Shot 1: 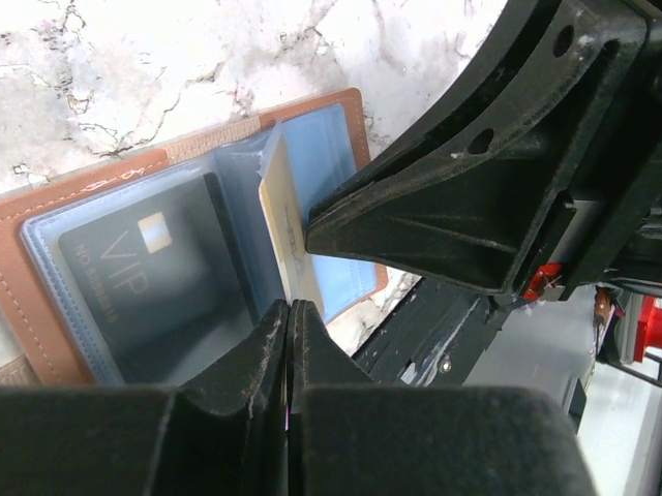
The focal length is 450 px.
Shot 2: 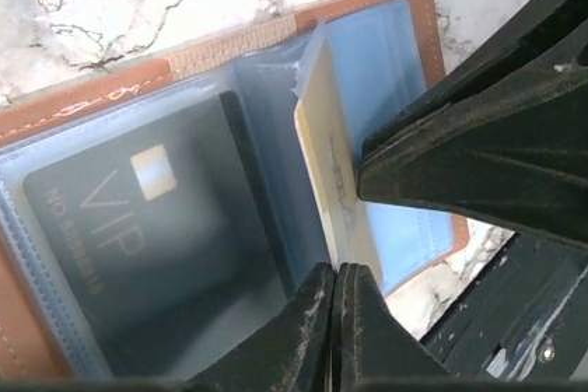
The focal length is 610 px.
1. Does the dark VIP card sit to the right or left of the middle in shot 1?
left
